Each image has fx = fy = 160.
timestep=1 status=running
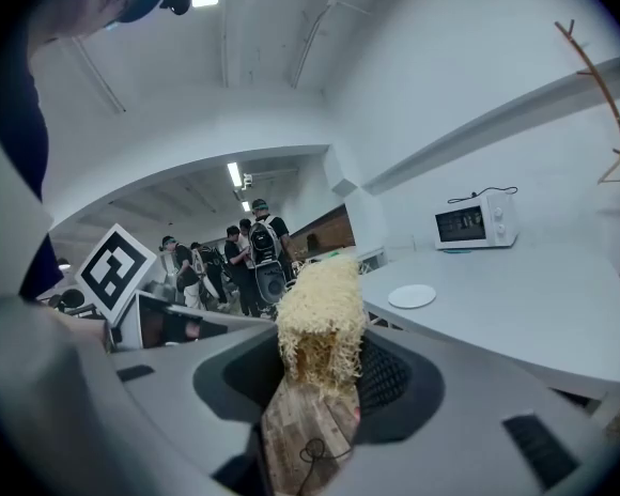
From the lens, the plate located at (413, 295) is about 45.1 centimetres away.
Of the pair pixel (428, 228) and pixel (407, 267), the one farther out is pixel (428, 228).
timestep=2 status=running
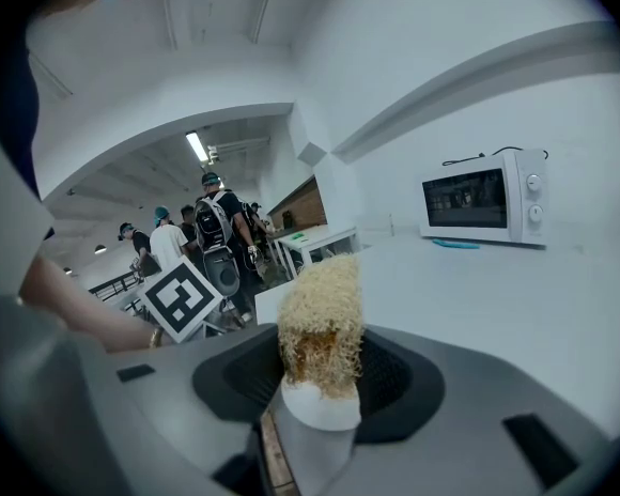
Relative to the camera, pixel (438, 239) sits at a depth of 47.6 centimetres.
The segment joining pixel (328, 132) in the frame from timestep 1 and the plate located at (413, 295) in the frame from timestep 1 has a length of 215.6 centimetres.
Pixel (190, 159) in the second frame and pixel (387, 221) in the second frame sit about 509.4 centimetres from each other.
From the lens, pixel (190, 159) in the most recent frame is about 352.4 centimetres away.
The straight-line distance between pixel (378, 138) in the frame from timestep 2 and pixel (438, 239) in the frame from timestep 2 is 97.8 centimetres.
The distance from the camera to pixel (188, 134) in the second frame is 198.4 centimetres.
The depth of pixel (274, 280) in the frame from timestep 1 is 170.3 centimetres.
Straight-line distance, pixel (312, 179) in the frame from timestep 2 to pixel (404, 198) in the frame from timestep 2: 145.1 centimetres.
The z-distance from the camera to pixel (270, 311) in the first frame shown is 222.5 centimetres.
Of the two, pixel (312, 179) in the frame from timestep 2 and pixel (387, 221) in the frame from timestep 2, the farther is pixel (312, 179) in the frame from timestep 2.
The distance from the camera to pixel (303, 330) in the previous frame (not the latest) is 8.6 centimetres.
